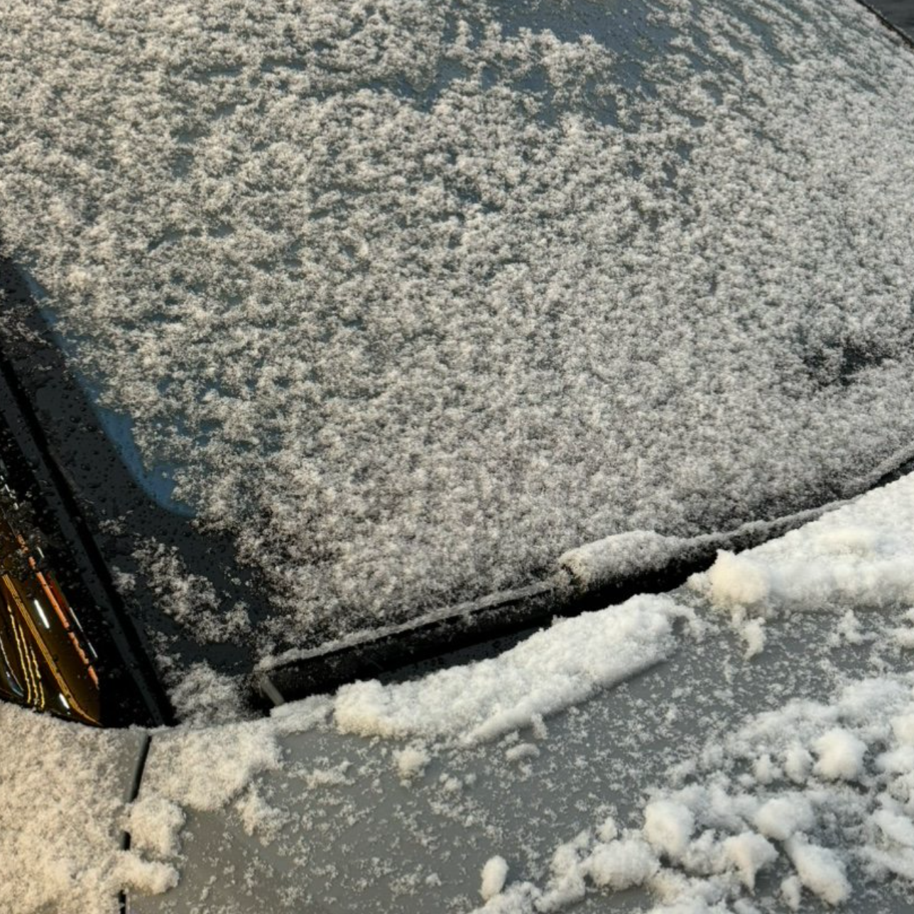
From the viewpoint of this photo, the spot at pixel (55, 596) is 141 centimeters away.
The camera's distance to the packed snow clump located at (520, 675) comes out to 141 centimeters.
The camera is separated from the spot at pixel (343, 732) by 139 centimeters.
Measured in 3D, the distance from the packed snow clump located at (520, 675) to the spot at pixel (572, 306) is 33 centimeters.
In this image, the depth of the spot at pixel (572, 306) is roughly 154 centimeters.
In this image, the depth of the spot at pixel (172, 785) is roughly 137 centimeters.
